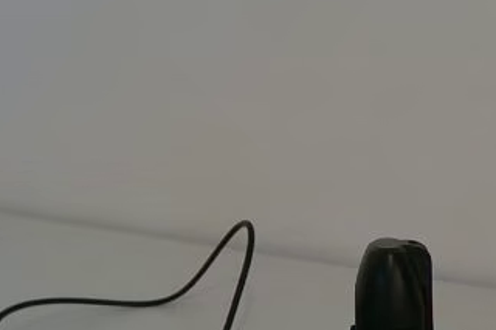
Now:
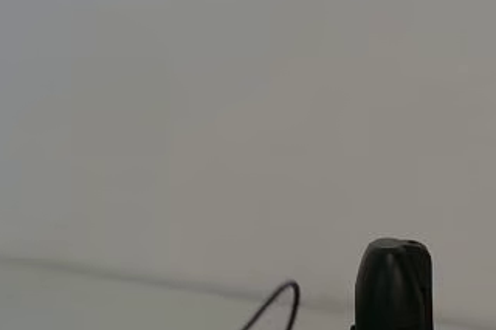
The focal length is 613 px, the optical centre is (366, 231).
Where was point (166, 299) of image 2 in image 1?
[116, 251]
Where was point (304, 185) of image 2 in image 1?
[257, 127]
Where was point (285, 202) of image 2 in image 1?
[238, 146]
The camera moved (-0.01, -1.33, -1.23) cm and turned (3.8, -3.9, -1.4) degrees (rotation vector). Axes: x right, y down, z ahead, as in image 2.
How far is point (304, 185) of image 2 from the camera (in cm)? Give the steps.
Match in image 1: (257, 127)
Lens distortion: small
Corrected for the turn = (257, 127) rotated by (-3.8, 3.9, 1.4) degrees = (302, 167)
Shift in y = 167 - 185 = -18 px
Pixels from centre = 167 - 231 = -64 px
Depth = (focal length * move down - pixels from centre * move ahead) / shift = (613 * (-1.33) - (-64) * (-1.23)) / (-18) = (-815.29 - 78.72) / (-18) = -894.01 / (-18) = 49.7 cm
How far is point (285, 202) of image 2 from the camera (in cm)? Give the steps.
Match in image 1: (238, 146)
Lens distortion: small
Corrected for the turn = (238, 146) rotated by (-3.8, 3.9, 1.4) degrees = (283, 185)
Shift in y = 185 - 202 = -17 px
Pixels from centre = 185 - 231 = -46 px
Depth = (focal length * move down - pixels from centre * move ahead) / shift = (613 * (-1.33) - (-46) * (-1.23)) / (-17) = (-815.29 - 56.58) / (-17) = -871.87 / (-17) = 51.3 cm
